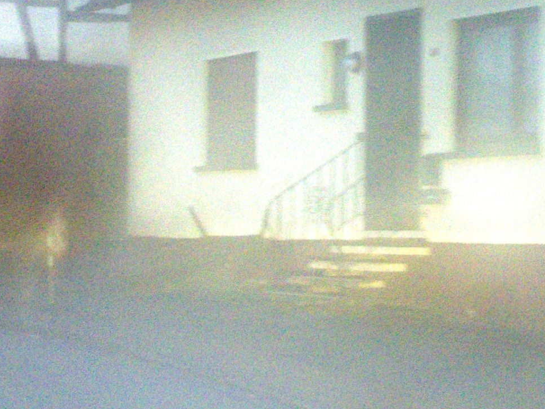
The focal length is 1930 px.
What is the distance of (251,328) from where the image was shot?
57.6ft

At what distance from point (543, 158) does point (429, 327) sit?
188cm

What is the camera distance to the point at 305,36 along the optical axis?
22.1 m

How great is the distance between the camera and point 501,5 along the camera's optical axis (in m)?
18.6

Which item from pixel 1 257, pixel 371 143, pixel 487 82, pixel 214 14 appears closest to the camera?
pixel 487 82

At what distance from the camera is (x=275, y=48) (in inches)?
898

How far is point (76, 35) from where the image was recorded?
89.9 ft

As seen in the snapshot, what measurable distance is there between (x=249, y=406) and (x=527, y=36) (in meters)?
7.85

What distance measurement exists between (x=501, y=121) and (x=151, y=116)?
8175 mm

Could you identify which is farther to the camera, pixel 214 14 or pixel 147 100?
pixel 147 100

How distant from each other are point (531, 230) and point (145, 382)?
5325mm

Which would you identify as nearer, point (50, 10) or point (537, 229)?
point (537, 229)

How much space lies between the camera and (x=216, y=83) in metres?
24.4

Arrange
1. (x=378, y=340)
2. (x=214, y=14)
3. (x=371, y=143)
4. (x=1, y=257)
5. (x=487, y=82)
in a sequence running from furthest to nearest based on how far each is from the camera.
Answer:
(x=1, y=257) → (x=214, y=14) → (x=371, y=143) → (x=487, y=82) → (x=378, y=340)

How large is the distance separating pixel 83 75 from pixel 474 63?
9474 mm

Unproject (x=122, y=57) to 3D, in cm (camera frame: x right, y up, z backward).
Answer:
(-216, 211, -2780)

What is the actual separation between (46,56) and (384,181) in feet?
26.6

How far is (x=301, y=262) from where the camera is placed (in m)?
22.2

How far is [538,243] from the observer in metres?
18.0

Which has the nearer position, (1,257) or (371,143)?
(371,143)

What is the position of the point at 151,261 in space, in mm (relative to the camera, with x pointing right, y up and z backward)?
(-1412, -664, -22393)

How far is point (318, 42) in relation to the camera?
2188 cm

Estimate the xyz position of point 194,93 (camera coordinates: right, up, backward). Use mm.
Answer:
(-1009, 1422, -24870)
